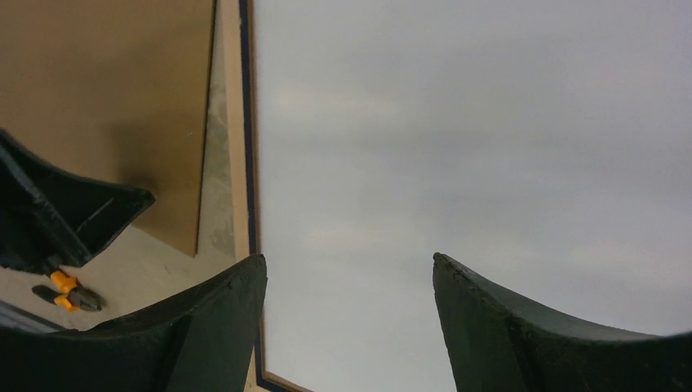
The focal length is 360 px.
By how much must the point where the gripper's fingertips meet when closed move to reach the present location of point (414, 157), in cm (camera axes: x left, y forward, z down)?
(-4.1, 7.5, -5.4)

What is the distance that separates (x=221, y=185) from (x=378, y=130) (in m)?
0.148

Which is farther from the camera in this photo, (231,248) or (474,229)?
(231,248)

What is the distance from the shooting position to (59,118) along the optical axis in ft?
1.170

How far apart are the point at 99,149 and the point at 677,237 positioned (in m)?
0.453

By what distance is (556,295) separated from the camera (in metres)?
0.212

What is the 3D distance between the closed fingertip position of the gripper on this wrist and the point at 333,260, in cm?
12.5

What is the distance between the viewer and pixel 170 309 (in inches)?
3.33

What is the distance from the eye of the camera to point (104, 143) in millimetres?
339

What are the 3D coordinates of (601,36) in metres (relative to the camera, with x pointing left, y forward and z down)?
(-0.120, 0.170, -0.080)

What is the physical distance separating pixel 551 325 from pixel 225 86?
10.33 inches

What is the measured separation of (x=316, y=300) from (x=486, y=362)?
0.213m

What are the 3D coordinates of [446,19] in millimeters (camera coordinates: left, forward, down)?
(-52, 194, -100)

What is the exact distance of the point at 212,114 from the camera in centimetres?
27.9

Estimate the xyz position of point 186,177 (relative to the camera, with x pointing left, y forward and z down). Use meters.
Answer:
(0.145, 0.307, -0.020)

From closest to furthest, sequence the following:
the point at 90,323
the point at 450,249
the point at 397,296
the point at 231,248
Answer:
1. the point at 450,249
2. the point at 397,296
3. the point at 231,248
4. the point at 90,323

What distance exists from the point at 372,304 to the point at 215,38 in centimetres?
22.9

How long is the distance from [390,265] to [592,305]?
12.4 centimetres

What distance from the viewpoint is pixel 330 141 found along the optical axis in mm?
244

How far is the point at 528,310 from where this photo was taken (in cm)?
8.5

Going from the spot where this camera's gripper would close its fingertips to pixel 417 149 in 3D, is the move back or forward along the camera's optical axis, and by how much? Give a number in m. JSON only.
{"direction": "forward", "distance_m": 0.073}

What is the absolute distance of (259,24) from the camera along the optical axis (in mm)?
241

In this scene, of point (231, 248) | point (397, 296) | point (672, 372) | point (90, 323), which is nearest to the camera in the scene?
point (672, 372)

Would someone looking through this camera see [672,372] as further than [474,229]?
No

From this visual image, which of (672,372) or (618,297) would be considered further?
(618,297)

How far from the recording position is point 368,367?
0.287m

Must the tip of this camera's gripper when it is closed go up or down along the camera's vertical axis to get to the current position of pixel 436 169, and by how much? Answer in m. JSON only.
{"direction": "up", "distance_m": 0.046}
